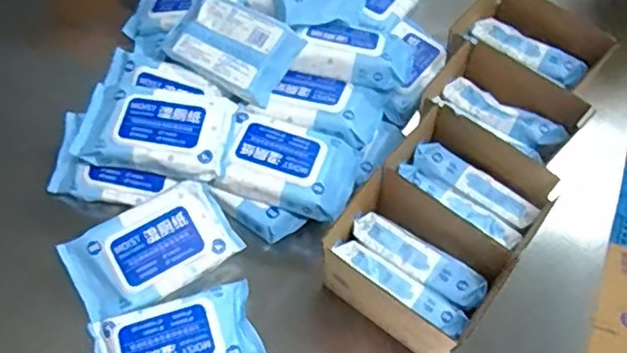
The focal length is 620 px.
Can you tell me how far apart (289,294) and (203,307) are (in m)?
0.119

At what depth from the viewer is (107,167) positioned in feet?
2.464

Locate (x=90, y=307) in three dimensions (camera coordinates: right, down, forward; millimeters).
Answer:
(-253, 149, 698)

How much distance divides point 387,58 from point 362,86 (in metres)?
0.049

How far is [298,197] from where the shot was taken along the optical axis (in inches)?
29.10

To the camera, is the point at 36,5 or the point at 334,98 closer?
the point at 334,98

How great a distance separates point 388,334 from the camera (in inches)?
28.23

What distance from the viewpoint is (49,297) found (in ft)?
2.434

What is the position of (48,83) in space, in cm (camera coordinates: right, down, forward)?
(-43.5, -15.2, 101.2)

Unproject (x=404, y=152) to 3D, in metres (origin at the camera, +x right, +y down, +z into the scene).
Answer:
(0.103, -0.027, 0.695)

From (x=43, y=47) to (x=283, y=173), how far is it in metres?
0.543

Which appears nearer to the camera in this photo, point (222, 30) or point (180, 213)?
point (180, 213)

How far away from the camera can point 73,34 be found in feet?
3.343

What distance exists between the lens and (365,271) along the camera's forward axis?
0.646 metres

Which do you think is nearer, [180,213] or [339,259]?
[339,259]

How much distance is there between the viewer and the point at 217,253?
0.724 metres

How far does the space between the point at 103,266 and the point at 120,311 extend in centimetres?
5.5

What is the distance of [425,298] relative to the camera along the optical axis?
63.2cm

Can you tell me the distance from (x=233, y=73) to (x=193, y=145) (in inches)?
4.98

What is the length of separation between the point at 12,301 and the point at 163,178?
9.01 inches

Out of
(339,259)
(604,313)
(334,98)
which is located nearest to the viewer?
(339,259)

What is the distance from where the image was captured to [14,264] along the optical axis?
0.756 metres

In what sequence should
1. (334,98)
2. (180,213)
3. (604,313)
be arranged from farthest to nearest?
(604,313)
(334,98)
(180,213)
